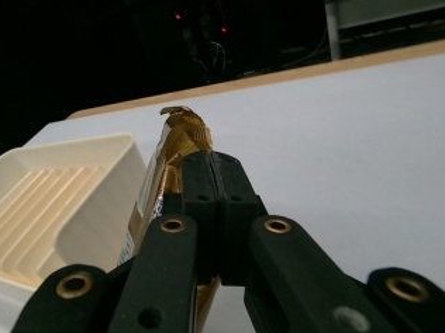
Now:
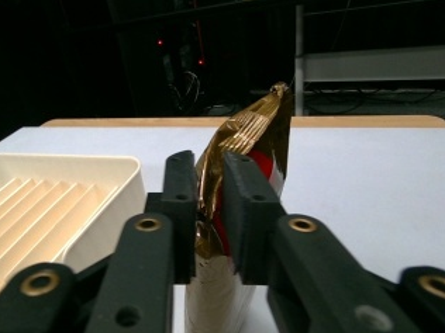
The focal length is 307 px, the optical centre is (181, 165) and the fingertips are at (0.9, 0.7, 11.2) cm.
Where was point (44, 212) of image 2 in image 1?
[56, 199]
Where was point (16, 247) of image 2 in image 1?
[28, 235]
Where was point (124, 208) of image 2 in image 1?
[120, 184]
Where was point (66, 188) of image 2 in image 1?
[75, 173]
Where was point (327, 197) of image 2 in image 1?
[350, 145]
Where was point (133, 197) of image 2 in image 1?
[129, 172]
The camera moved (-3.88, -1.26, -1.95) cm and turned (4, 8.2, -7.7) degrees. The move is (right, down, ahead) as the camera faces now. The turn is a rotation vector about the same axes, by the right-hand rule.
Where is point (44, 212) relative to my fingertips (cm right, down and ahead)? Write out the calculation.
Match in image 1: (56, 199)
Lens distortion: small
Without the rotation = (56, 199) rotated by (-4, -8.2, 7.7) degrees = (-5, 203)
Disparity in x = -5 - 44 = -49 px
Pixels from centre = -5 - 181 = -186 px
Depth = (focal length * move right - pixels from centre * move ahead) / disparity = (307 * (-3.88) - (-186) * (-1.95)) / (-49) = (-1191.16 - 362.7) / (-49) = -1553.86 / (-49) = 31.7 cm
Right of the camera = (x - centre x) * depth / focal length = (44 - 181) * 31.7 / 307 = -14.1 cm
Down from the camera = (y - centre y) * depth / focal length = (212 - 165) * 31.7 / 307 = 4.9 cm
Offset = (right, down, depth) - fingertips = (-14.1, 4.9, 31.7) - (0.9, 0.7, 11.2) = (-15.0, 4.2, 20.5) cm
Between the fingers? no
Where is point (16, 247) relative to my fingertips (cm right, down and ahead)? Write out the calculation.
Match in image 1: (28, 235)
Lens distortion: small
Without the rotation = (28, 235) rotated by (-4, -8.2, 7.7) degrees = (-46, 239)
Disparity in x = -46 - 16 = -62 px
Pixels from centre = -46 - 181 = -227 px
Depth = (focal length * move right - pixels from centre * move ahead) / disparity = (307 * (-3.88) - (-227) * (-1.95)) / (-62) = (-1191.16 - 442.65) / (-62) = -1633.81 / (-62) = 26.4 cm
Right of the camera = (x - centre x) * depth / focal length = (16 - 181) * 26.4 / 307 = -14.2 cm
Down from the camera = (y - centre y) * depth / focal length = (247 - 165) * 26.4 / 307 = 7.1 cm
Offset = (right, down, depth) - fingertips = (-14.2, 7.1, 26.4) - (0.9, 0.7, 11.2) = (-15.1, 6.4, 15.2) cm
Between the fingers? no
